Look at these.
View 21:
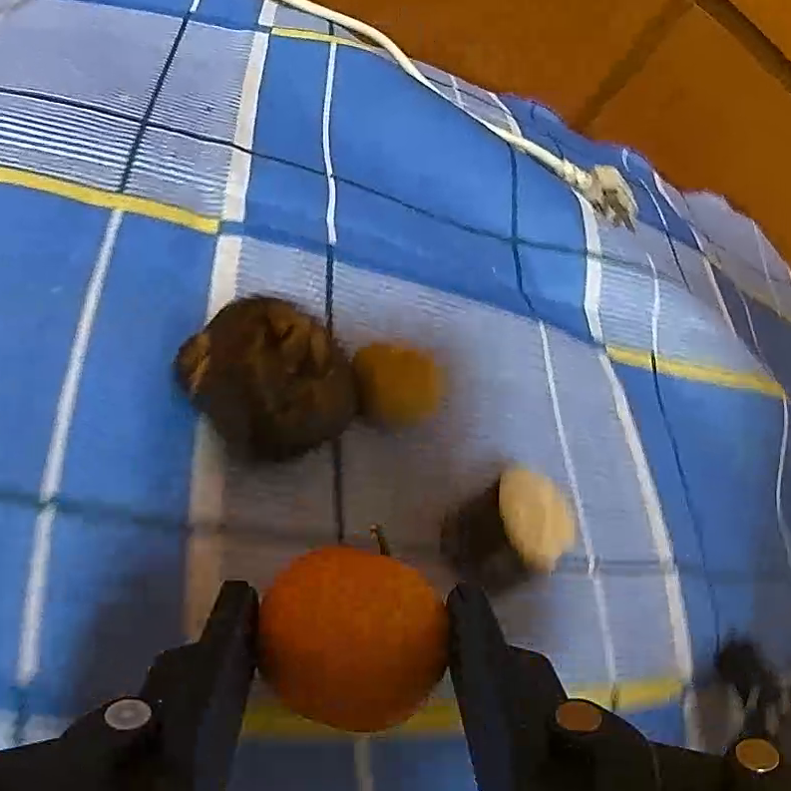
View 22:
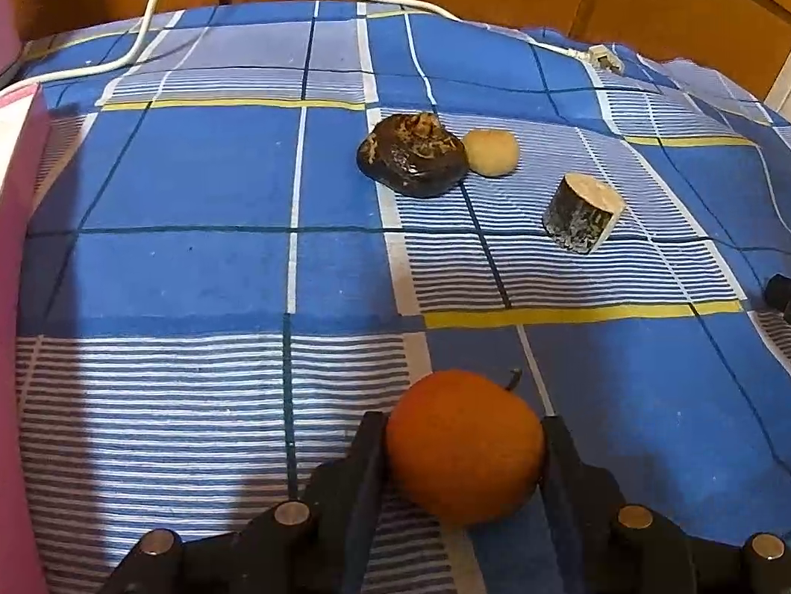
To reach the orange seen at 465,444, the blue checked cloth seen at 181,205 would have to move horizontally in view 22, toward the right.
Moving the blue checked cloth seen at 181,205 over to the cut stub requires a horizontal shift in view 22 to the right.
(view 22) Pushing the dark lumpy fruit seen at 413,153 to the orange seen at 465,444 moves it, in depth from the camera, closer
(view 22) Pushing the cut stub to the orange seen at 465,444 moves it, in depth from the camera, closer
